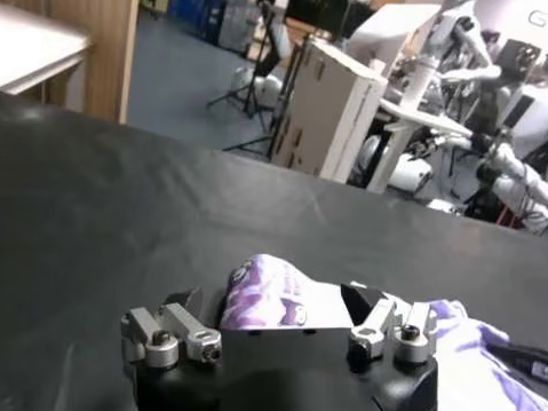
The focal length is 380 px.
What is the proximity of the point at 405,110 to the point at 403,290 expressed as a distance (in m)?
1.107

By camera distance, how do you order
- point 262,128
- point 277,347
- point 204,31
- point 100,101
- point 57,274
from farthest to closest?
1. point 204,31
2. point 262,128
3. point 100,101
4. point 57,274
5. point 277,347

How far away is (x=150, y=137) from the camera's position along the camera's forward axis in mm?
532

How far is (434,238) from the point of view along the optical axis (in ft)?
1.838

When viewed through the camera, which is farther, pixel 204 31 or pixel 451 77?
pixel 204 31

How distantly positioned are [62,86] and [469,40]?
248.4 cm

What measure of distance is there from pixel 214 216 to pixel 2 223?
0.199 metres

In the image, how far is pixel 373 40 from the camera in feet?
8.103

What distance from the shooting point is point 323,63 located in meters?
1.524

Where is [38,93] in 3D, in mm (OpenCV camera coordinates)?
(-662, -314, 1020)

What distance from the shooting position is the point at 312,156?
57.95 inches

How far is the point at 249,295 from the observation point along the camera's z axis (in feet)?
0.846

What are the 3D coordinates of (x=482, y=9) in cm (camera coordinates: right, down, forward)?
(384.8, -361.7, 704.4)

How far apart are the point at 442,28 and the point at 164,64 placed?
2.738 meters

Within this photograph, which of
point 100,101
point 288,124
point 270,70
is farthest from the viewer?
point 270,70

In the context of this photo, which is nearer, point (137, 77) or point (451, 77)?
point (451, 77)

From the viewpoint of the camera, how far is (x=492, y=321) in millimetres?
431

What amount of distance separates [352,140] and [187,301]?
1.195 metres

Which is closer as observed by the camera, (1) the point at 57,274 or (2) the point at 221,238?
(1) the point at 57,274

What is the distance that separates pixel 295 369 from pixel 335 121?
4.032 ft

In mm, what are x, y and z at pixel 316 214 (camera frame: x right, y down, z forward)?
(56, 12, 503)

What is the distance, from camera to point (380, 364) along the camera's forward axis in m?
0.155

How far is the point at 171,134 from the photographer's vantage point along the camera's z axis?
8.405ft
